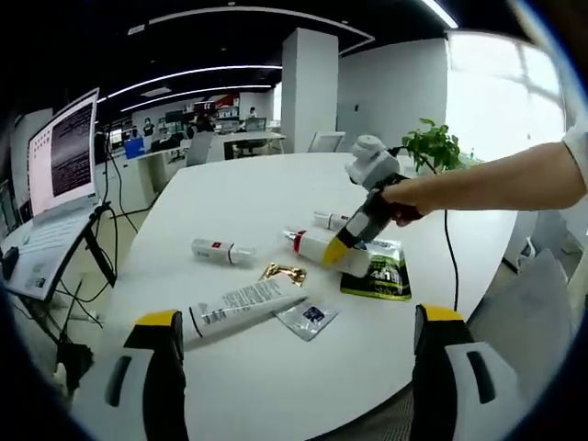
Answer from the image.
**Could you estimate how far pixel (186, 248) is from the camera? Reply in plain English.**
Around 13.7 in.

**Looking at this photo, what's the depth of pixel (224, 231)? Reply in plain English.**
Pixel (224, 231) sits about 16.0 in away.

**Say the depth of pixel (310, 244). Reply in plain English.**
About 12.6 in.

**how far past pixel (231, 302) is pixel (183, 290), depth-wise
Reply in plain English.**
It's 1.3 in farther away.

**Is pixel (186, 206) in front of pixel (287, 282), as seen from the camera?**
No

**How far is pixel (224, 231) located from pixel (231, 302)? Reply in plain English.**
Just about 8.5 in.

